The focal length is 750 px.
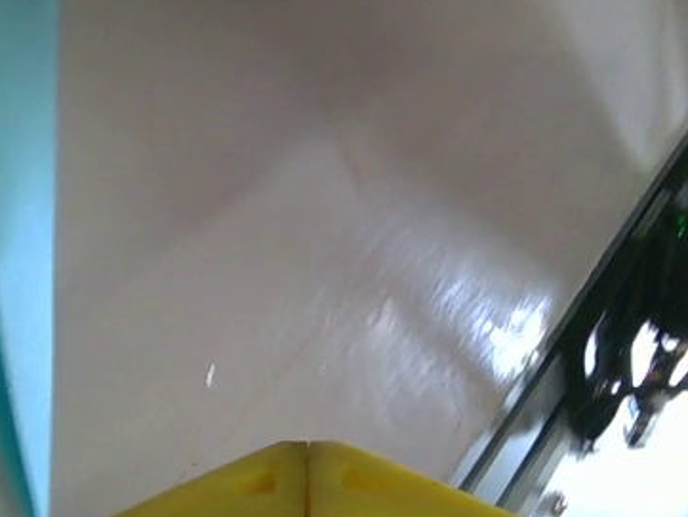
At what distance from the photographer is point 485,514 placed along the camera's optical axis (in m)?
0.075

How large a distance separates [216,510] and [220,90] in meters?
0.091

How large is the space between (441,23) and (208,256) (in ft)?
0.323

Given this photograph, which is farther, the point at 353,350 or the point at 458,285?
the point at 458,285

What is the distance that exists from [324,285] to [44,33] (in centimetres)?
9.1

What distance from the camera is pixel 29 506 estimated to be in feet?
0.416

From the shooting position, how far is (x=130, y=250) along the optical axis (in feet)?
0.439

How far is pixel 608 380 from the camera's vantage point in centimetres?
34.3

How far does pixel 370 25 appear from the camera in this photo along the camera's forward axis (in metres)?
0.178

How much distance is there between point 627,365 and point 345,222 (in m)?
0.228

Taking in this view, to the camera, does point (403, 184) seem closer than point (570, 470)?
Yes

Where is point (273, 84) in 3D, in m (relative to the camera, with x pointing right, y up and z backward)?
(-0.015, 0.037, -0.155)

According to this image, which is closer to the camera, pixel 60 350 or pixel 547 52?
pixel 60 350

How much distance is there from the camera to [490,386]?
0.269m

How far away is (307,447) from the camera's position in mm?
91

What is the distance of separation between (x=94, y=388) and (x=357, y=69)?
0.094m

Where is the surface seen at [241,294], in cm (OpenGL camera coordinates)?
(-2.2, -0.8, -15.9)

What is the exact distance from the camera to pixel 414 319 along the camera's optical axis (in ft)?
0.717

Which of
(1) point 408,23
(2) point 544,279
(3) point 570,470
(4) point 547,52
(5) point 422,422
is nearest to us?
(1) point 408,23

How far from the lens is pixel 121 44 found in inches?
4.89

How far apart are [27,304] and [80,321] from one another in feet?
0.037

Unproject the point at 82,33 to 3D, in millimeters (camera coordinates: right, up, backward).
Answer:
(-43, 37, -118)

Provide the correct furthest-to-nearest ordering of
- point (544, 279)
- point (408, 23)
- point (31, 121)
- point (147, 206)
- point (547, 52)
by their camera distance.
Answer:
1. point (544, 279)
2. point (547, 52)
3. point (408, 23)
4. point (147, 206)
5. point (31, 121)
